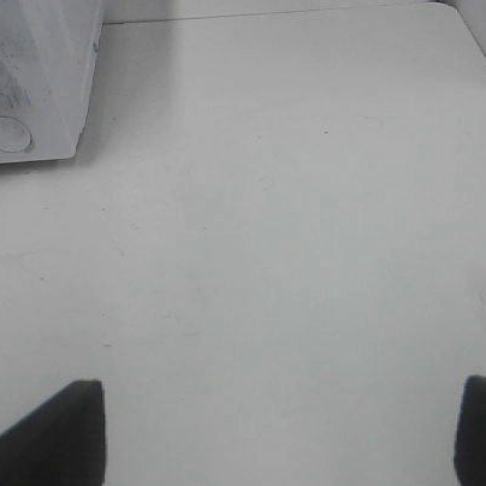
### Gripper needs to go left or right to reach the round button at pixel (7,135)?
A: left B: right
A: left

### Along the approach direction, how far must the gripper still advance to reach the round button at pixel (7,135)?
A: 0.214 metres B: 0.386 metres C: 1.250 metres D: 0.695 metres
B: 0.386 metres

